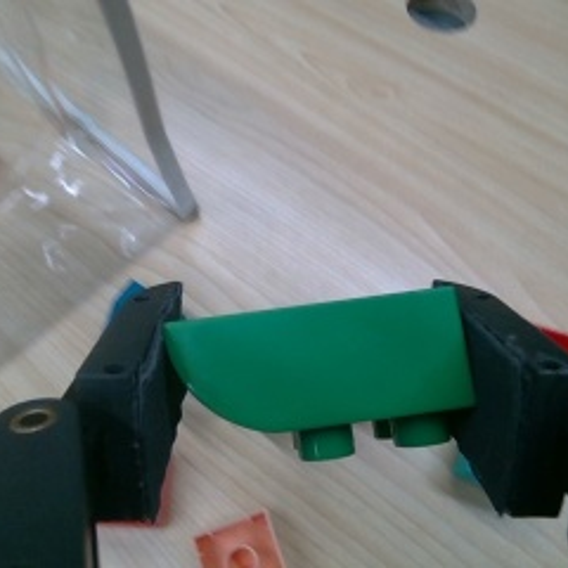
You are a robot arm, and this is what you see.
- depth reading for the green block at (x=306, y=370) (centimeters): 8
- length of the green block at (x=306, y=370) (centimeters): 4
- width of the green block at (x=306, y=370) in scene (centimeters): 2
